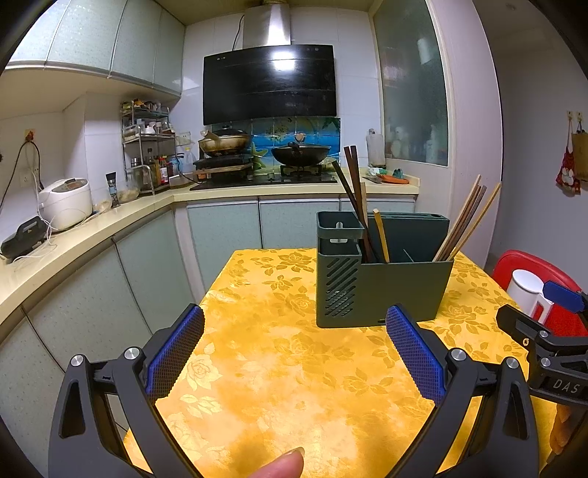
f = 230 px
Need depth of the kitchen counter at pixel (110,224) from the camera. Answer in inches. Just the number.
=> 22.6
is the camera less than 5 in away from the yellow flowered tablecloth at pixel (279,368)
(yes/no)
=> no
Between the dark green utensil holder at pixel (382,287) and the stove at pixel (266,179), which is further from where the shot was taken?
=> stove
